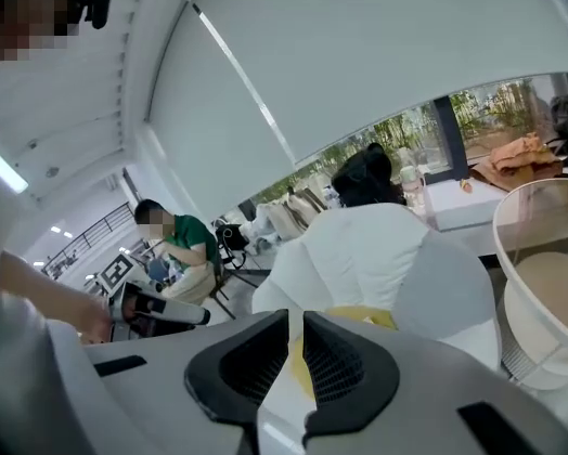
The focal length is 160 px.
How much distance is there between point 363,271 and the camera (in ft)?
1.640

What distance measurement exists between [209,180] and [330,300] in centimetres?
159.6

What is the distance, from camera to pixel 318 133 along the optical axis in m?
0.797

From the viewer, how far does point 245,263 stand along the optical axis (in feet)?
5.463

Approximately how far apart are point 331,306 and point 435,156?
3.117 ft

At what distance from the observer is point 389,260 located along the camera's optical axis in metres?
0.420

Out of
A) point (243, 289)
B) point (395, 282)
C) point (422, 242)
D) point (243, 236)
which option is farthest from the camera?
point (243, 289)

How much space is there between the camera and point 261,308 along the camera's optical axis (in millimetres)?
704

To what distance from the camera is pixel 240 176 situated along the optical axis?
1.330 meters

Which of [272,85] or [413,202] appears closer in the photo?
[413,202]

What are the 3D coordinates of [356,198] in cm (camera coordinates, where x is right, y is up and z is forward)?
(33.9, 13.8, 72.3)

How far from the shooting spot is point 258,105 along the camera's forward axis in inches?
34.66

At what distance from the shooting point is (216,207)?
6.096 ft

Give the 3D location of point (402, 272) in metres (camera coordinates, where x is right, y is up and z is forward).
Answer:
(0.344, -0.131, 0.397)

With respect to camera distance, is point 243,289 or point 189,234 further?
point 243,289

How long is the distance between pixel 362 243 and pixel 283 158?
29.95 inches

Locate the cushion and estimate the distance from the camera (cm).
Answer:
(366,316), 50.7 cm

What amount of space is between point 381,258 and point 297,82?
0.908 m
